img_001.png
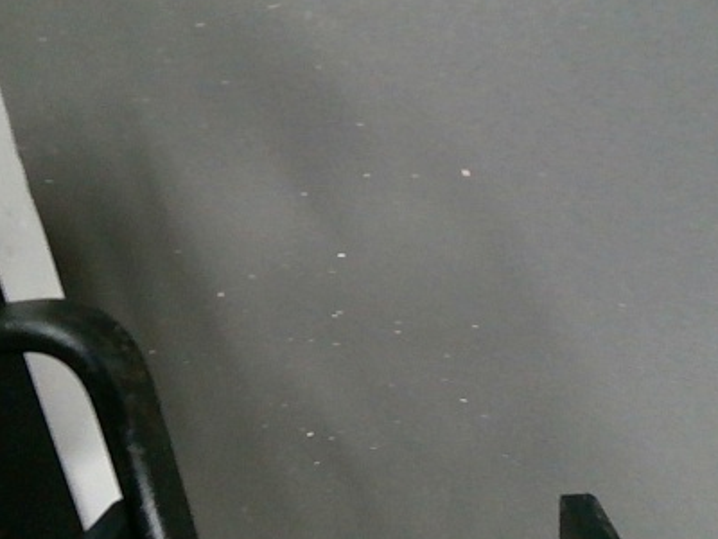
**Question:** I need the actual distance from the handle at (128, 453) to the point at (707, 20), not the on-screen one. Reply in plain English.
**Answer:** My estimate is 23.6 cm.

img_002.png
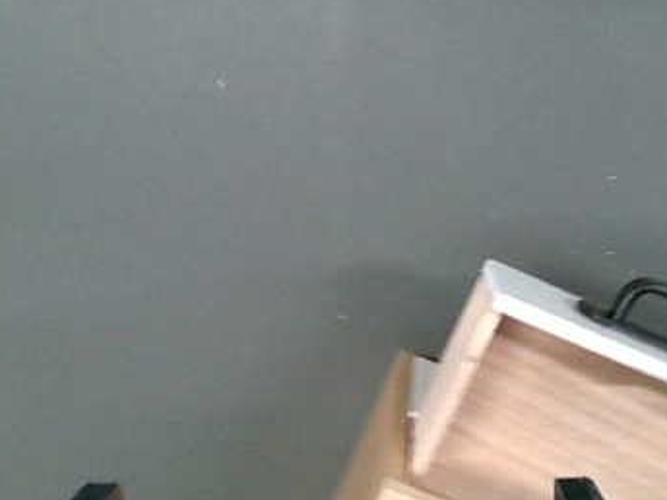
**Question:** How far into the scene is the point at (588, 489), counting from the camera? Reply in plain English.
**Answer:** It's roughly 14.1 cm from the lens.

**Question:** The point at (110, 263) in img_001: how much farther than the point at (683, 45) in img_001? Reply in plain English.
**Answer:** by 5.2 cm

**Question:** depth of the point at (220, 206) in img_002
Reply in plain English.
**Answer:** 60.3 cm or so.

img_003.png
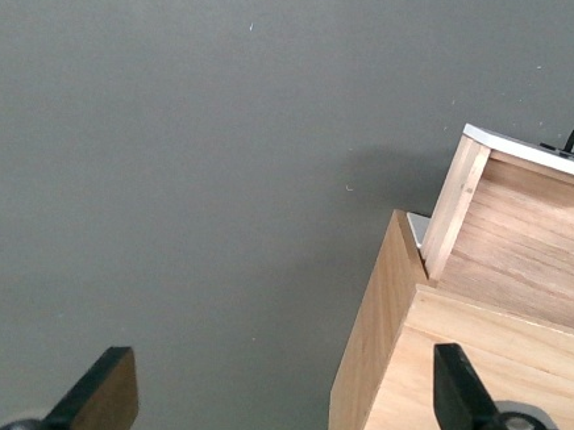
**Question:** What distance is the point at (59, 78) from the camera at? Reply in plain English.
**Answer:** Estimated at 57.5 cm.

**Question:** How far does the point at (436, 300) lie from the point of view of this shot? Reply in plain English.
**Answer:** The point at (436, 300) sits about 37.6 cm away.

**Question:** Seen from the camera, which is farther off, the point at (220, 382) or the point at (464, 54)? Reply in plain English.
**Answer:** The point at (220, 382) is deeper.

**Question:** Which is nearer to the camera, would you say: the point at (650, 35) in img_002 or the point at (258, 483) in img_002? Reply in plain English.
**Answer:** The nearer one is the point at (650, 35) in img_002.

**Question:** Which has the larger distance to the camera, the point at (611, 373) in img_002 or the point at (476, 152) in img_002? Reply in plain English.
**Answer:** The point at (476, 152) in img_002, it's more distant.

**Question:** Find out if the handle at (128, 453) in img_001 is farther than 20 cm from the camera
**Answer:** No.

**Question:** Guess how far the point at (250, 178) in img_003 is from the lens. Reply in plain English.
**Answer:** That's 58.3 cm.

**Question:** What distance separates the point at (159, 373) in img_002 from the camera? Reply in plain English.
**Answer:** About 64.5 cm.

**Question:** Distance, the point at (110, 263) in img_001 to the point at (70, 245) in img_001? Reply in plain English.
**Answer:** Roughly 1.8 cm.

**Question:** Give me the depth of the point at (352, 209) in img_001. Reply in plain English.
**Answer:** 27.8 cm, roughly.

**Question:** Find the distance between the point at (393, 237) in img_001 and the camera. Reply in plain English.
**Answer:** Approximately 27.8 cm.

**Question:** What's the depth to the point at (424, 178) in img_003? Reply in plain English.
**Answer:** Its depth is about 55.8 cm.

